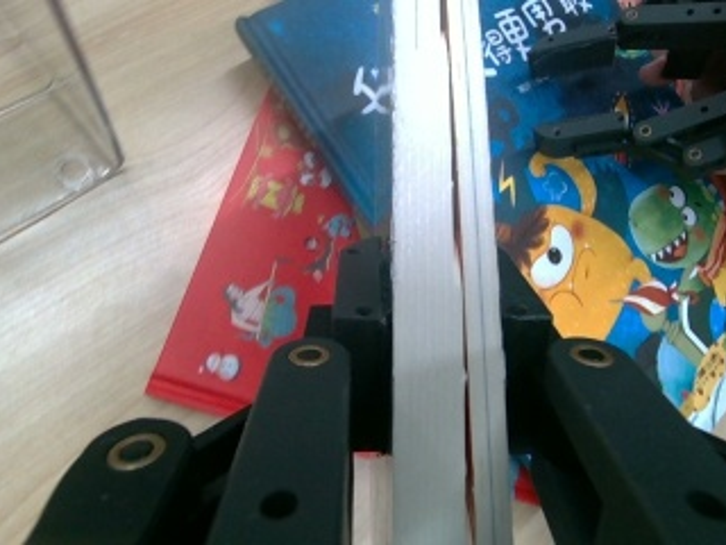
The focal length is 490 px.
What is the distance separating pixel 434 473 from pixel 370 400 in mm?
17

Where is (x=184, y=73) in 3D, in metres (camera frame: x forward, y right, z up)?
(0.233, -0.084, 0.094)

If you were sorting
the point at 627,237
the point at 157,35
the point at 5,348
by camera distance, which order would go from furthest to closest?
the point at 627,237, the point at 157,35, the point at 5,348

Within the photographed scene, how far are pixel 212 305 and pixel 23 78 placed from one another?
5.01 inches

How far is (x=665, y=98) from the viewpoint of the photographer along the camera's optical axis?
0.940 ft

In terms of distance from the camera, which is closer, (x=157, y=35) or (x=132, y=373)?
(x=132, y=373)

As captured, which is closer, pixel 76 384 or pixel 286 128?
pixel 76 384

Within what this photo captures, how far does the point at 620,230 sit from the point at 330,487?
0.25 metres

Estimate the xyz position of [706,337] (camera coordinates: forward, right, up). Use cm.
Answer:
(26.4, 18.7, -3.5)

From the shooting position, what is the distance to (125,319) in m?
0.21

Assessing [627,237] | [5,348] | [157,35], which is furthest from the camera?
[627,237]

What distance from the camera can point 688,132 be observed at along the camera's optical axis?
0.22 meters

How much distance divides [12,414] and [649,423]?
0.22 m

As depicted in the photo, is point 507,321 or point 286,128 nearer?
point 507,321

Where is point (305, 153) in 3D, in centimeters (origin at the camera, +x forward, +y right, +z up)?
(23.1, -2.7, 5.6)

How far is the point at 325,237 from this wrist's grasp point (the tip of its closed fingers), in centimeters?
12.2

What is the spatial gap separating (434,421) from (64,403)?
184 millimetres

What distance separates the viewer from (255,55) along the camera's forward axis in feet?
0.71

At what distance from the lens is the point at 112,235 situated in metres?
0.21

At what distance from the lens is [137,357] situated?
20.9 cm

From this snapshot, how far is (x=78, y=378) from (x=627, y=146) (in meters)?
0.27

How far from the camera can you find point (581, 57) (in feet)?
0.80

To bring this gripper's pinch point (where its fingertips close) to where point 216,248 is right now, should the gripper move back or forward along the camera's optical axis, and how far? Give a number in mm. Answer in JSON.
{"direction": "forward", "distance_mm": 102}

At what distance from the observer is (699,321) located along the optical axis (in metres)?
0.26

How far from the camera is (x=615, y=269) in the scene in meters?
0.25

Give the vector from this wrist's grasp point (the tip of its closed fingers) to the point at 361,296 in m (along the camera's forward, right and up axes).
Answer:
(-0.024, -0.012, -0.002)

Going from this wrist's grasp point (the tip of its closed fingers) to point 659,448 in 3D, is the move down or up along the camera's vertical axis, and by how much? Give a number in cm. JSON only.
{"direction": "down", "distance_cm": 1.8}
